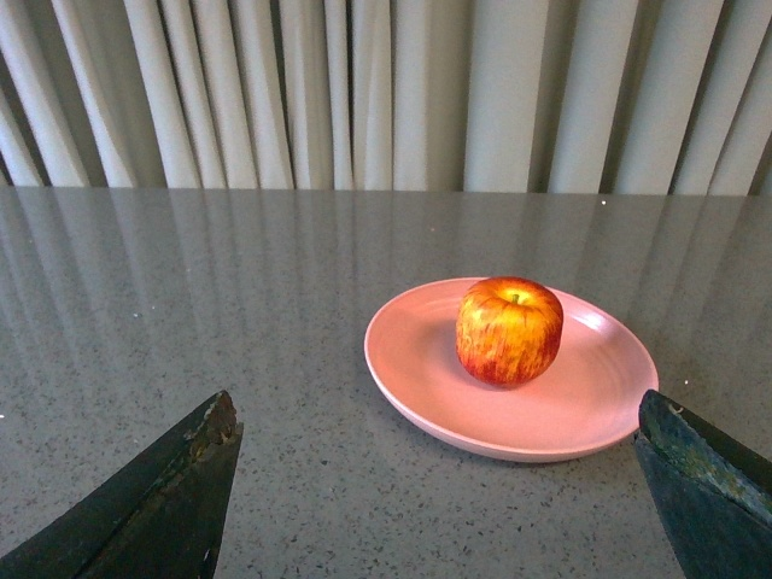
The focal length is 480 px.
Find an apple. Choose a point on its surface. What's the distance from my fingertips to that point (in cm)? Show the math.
Where the fingertips would meet: at (428, 398), depth ≈ 10.2 cm
Apple: at (510, 316), depth ≈ 29.3 cm
Ahead = object depth − fingertip depth = 29.3 − 10.2 = 19.1 cm
Right of the fingertips ≈ 6.7 cm
Down from the fingertips ≈ -0.9 cm
Straight-line distance = √(ahead² + right² + down²) = √(19.1² + 6.7² + (-0.9)²) = 20.3 cm
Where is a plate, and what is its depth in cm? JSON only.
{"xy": [574, 410], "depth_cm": 30.7}
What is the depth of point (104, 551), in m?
0.060
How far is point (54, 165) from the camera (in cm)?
70.5
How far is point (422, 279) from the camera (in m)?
0.477
